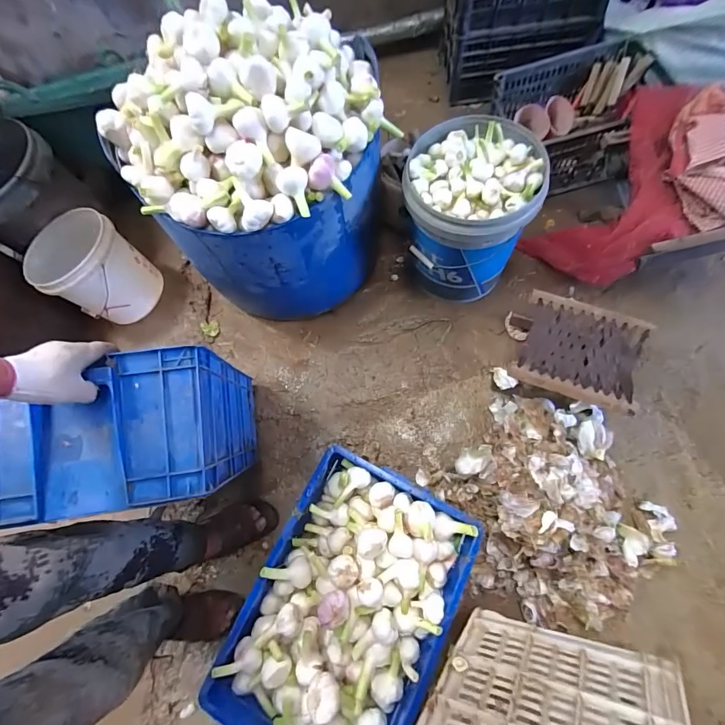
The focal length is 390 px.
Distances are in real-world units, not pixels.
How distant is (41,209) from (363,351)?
3.126 ft

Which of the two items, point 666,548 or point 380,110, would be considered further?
point 666,548

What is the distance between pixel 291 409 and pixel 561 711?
0.802 meters

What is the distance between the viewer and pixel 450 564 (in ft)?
2.549

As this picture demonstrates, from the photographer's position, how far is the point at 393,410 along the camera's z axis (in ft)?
3.466

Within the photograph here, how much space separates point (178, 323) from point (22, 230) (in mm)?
457

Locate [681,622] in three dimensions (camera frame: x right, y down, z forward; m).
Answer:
(0.703, 0.572, 0.850)

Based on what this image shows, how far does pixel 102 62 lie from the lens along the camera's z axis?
1.479 metres

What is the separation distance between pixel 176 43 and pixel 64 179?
1.979ft

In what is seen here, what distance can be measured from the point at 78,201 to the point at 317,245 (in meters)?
0.774

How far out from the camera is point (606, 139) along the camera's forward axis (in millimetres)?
980

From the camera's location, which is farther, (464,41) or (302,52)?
(464,41)

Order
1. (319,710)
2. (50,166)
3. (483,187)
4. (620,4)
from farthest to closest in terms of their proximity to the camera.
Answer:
(620,4) > (50,166) > (483,187) > (319,710)

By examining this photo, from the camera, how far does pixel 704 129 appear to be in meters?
0.859

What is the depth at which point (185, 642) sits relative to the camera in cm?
88.5

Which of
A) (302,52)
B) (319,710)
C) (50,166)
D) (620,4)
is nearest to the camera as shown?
(319,710)

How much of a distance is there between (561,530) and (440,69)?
1623 millimetres

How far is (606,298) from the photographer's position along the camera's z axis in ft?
3.671

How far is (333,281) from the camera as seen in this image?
102.7 centimetres

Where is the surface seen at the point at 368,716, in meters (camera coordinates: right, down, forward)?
(0.011, 0.647, 0.705)

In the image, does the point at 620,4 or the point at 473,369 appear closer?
the point at 473,369

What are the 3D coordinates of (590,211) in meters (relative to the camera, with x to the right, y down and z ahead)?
(0.718, -0.474, 1.213)

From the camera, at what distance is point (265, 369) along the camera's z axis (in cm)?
110.8
